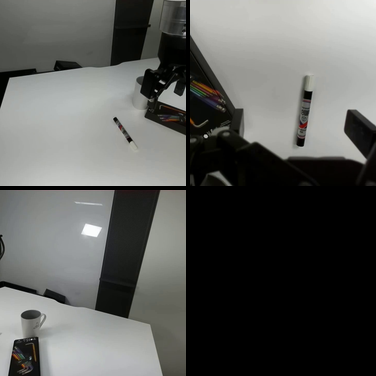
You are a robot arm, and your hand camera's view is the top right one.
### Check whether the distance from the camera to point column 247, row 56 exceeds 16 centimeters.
yes

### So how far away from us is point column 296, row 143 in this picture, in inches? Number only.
15.2

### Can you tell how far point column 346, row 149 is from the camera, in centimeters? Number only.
40.4

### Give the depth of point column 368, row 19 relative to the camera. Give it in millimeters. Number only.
334

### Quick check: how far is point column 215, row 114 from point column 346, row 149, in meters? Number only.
0.272

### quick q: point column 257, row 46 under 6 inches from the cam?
no

